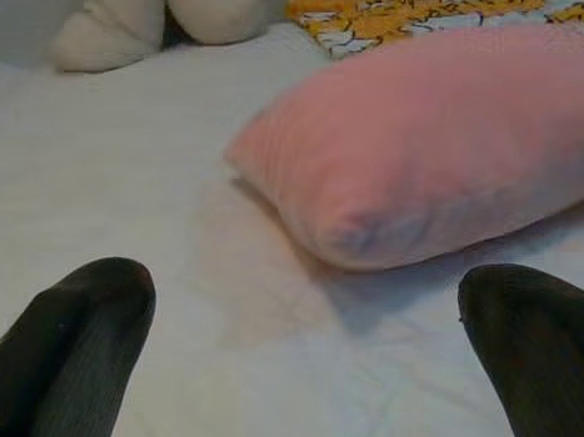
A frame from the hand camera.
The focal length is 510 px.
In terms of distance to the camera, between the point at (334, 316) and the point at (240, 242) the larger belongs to the point at (240, 242).
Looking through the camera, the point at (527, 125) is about 14 inches away.
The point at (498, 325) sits 4 inches from the camera.
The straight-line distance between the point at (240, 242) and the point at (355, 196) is 7 inches.
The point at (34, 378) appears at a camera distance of 2 inches.
